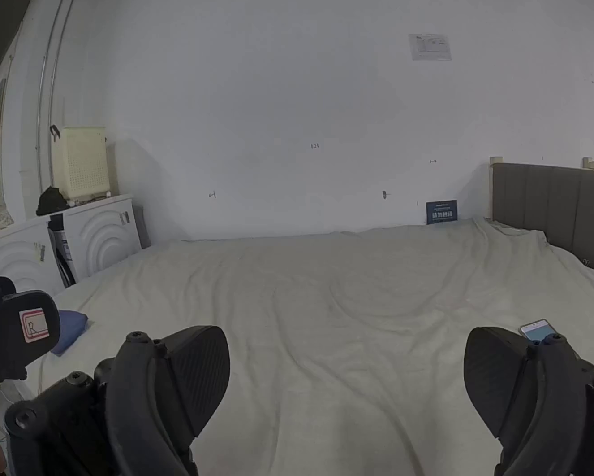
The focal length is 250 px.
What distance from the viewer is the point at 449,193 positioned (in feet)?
3.787

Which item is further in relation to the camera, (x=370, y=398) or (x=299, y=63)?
(x=299, y=63)

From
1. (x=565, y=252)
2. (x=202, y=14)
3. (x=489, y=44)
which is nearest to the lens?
(x=565, y=252)

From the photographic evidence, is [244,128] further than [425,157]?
Yes

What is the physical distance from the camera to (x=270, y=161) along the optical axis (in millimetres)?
1331

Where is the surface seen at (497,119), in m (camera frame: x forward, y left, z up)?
(0.962, -1.056, 0.627)

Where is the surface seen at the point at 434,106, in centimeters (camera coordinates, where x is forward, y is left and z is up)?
(104.8, -68.8, 67.1)

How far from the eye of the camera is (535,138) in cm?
91.7

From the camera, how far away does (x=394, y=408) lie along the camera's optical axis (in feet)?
1.064

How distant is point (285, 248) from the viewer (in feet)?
3.768

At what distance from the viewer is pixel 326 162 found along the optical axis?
1.265 meters

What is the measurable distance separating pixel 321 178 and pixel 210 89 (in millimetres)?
855

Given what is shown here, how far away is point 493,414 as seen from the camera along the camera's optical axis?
0.057m

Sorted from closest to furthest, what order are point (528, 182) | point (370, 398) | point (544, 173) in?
point (370, 398) < point (544, 173) < point (528, 182)

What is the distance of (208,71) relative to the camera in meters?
1.263

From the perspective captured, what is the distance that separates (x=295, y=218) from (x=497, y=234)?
993mm

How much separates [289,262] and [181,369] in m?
0.898

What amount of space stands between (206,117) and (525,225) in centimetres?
170.7

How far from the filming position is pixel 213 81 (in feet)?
4.185

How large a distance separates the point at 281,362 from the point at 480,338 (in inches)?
17.98

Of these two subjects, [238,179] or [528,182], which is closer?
[528,182]

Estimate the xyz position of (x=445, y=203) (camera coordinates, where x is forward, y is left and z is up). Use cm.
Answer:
(117.4, -77.5, 17.4)

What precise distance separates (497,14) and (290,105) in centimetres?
137.8
